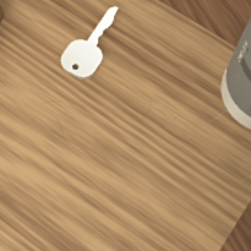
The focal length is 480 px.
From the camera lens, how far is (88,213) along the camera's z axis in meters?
0.261

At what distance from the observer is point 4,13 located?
30.1cm

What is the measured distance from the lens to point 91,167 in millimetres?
269

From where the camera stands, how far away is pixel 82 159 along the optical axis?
0.887 feet
